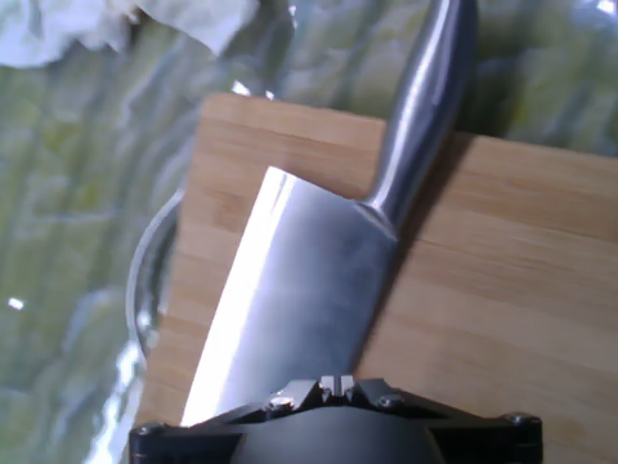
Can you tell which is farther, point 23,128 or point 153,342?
point 23,128

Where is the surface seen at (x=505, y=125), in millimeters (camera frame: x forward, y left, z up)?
(296, -102, 55)

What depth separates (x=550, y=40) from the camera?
0.286 metres

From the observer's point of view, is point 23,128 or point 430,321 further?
point 23,128

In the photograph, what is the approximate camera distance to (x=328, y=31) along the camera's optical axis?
332 mm

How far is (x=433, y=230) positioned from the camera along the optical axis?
29.6cm

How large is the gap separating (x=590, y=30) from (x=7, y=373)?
1.408 feet

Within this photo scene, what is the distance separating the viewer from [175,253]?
355 millimetres

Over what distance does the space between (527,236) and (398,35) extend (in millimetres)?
130

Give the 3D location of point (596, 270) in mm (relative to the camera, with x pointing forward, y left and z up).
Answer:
(268, -136, -18)

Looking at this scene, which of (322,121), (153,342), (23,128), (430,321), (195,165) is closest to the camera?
(430,321)

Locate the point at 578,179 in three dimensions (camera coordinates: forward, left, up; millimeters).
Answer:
(269, -128, 25)

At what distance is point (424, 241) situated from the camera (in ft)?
0.977

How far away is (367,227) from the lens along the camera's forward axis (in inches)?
11.88

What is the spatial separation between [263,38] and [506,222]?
179 millimetres

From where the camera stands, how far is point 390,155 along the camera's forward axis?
284mm

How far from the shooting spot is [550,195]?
10.80 inches

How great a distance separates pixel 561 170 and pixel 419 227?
0.074 m

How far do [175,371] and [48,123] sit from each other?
0.635 ft

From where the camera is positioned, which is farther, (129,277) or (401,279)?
(129,277)

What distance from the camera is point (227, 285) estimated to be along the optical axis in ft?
1.115

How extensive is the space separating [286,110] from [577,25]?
0.156m

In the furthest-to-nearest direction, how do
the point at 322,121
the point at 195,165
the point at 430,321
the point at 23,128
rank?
the point at 23,128, the point at 195,165, the point at 322,121, the point at 430,321
